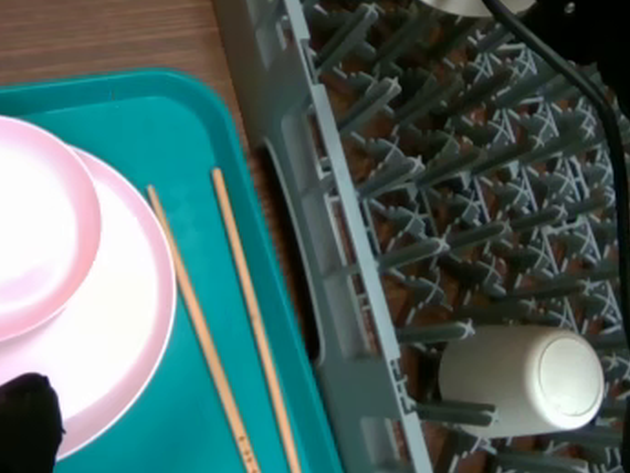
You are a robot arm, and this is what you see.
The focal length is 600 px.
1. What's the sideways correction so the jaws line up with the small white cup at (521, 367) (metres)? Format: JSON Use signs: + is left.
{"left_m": -0.103}
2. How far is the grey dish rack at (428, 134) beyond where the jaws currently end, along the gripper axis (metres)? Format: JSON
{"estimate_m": 0.373}
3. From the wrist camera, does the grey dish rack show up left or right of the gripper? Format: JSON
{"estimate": "right"}
